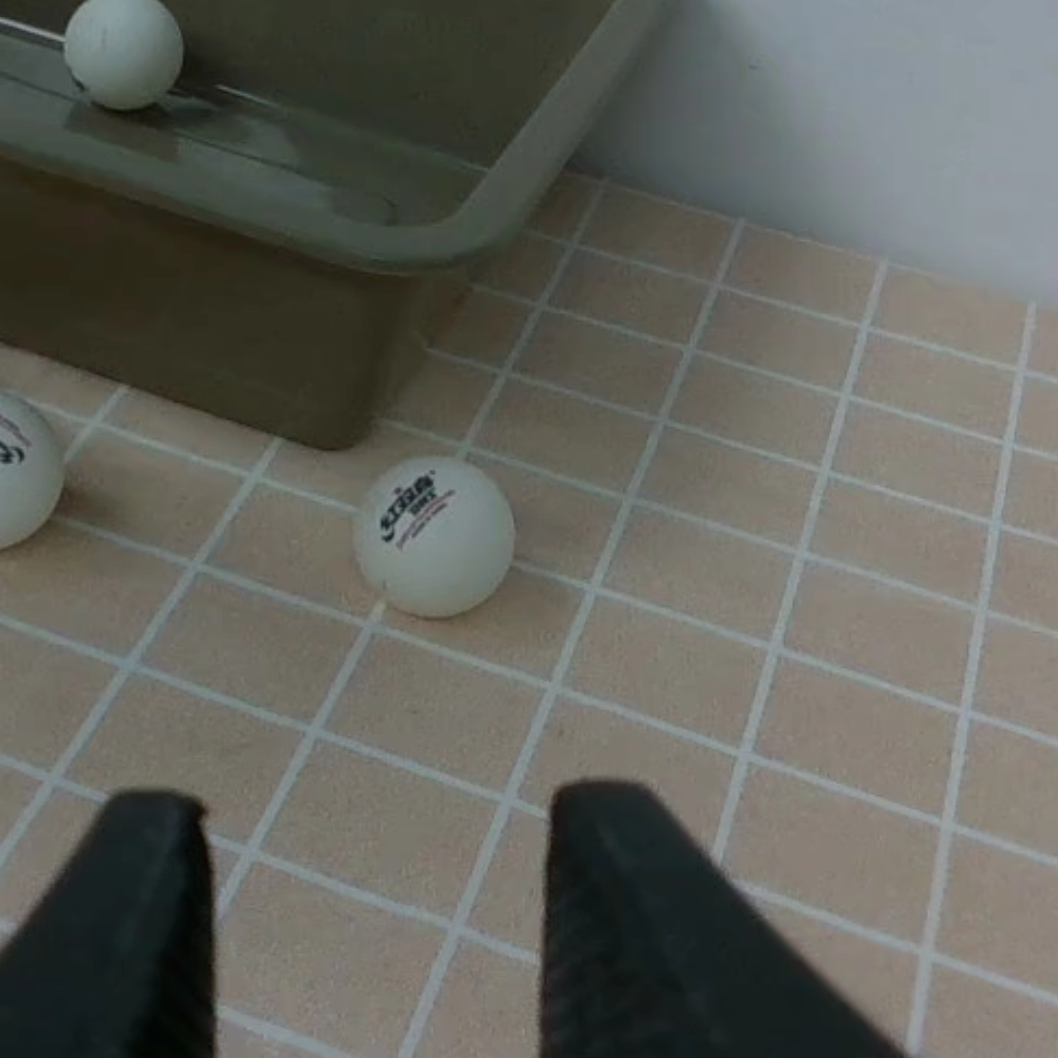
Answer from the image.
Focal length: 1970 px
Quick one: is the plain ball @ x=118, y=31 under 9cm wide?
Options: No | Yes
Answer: Yes
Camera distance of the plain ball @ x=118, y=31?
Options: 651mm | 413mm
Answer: 651mm
